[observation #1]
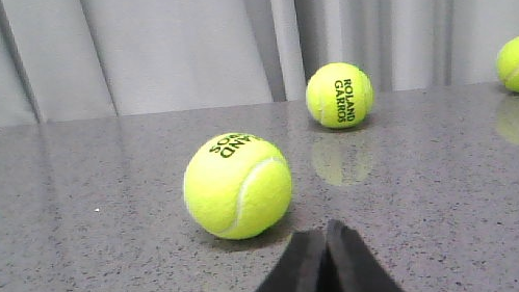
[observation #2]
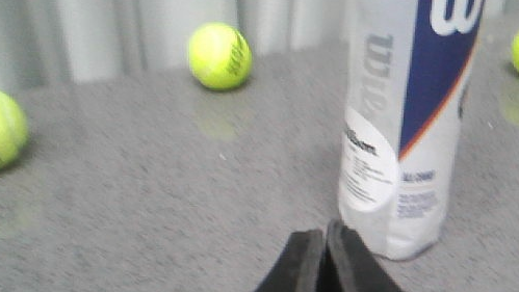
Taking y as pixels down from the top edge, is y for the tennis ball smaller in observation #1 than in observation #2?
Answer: no
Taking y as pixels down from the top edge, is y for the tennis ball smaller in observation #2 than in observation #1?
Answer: yes
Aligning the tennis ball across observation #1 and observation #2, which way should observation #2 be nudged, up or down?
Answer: down
